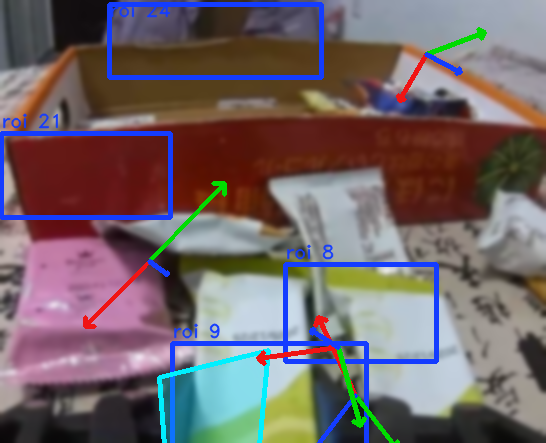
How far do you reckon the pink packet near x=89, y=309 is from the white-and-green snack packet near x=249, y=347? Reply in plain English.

Between the pink packet near x=89, y=309 and the white-and-green snack packet near x=249, y=347, the distance is 6.4 centimetres.

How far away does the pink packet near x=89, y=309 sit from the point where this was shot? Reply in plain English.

The distance between the lens and the pink packet near x=89, y=309 is 16.3 centimetres.

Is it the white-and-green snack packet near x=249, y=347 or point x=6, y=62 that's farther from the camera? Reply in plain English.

Ranking the white-and-green snack packet near x=249, y=347 and point x=6, y=62 by depth, the farther comes out as point x=6, y=62.

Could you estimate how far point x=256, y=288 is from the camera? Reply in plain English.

In this image, the depth of point x=256, y=288 is roughly 17.4 centimetres.

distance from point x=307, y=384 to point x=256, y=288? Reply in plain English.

Point x=307, y=384 and point x=256, y=288 sit about 5.0 centimetres from each other.

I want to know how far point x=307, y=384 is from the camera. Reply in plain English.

The photo places point x=307, y=384 at a depth of 13.3 centimetres.

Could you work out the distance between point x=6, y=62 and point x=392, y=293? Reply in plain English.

Taking depth into account, point x=6, y=62 and point x=392, y=293 are 350.8 centimetres apart.

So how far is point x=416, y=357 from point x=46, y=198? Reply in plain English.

As the crow flies, point x=416, y=357 to point x=46, y=198 is 17.7 centimetres.

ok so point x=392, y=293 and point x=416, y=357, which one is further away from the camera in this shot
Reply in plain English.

As for point x=392, y=293 and point x=416, y=357, the farther away is point x=392, y=293.

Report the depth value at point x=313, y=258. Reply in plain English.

Relative to the camera, point x=313, y=258 sits at a depth of 20.2 centimetres.

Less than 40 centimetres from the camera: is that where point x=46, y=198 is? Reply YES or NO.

YES.

